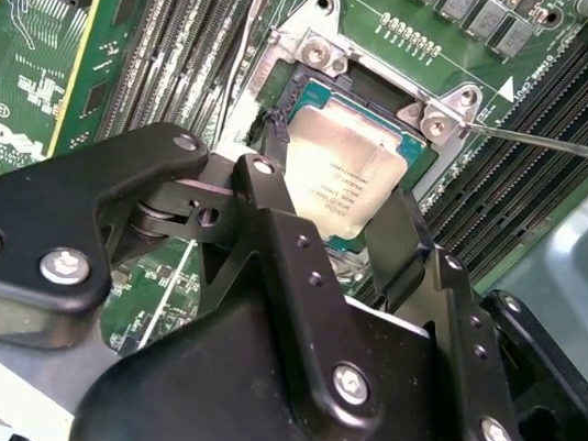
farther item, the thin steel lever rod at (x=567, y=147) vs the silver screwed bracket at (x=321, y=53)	silver screwed bracket
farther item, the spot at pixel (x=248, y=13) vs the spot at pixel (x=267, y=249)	spot at pixel (x=248, y=13)
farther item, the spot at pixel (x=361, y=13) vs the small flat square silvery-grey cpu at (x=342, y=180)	small flat square silvery-grey cpu at (x=342, y=180)
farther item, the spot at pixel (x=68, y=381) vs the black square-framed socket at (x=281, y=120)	black square-framed socket at (x=281, y=120)
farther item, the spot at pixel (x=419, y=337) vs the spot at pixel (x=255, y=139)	spot at pixel (x=255, y=139)
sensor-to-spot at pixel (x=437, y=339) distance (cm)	9.3
